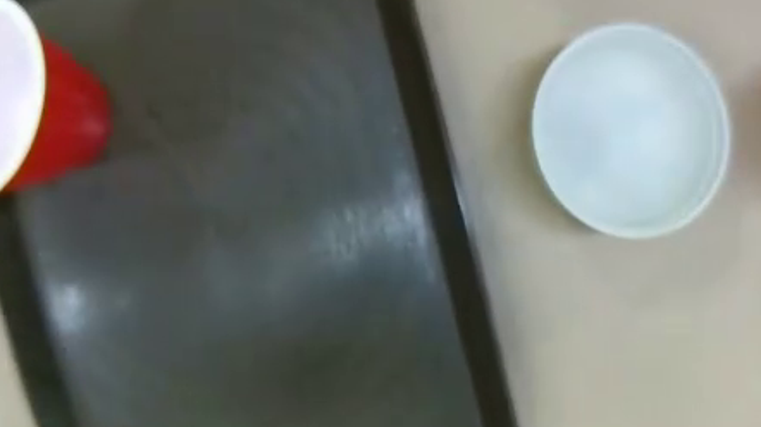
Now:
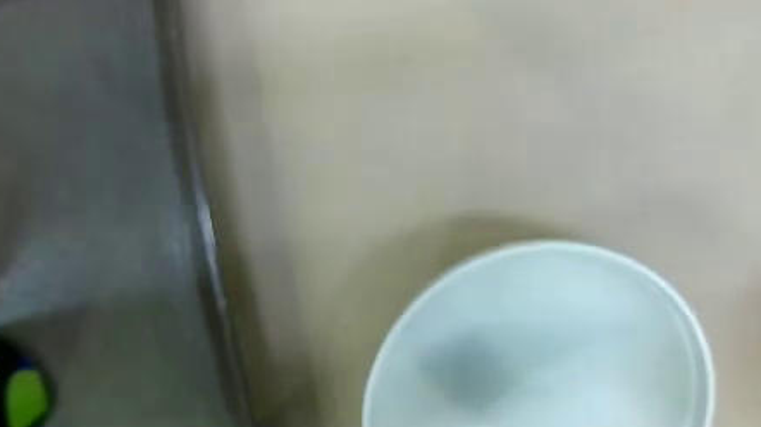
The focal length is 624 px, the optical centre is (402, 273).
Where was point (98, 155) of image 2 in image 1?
[314, 7]
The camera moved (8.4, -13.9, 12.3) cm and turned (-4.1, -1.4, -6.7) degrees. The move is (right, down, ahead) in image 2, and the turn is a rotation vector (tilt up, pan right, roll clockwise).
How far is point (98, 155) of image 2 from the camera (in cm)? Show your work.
In image 1: (314, 7)
Lens distortion: too large to triangulate
Estimated depth: about 20.1 cm
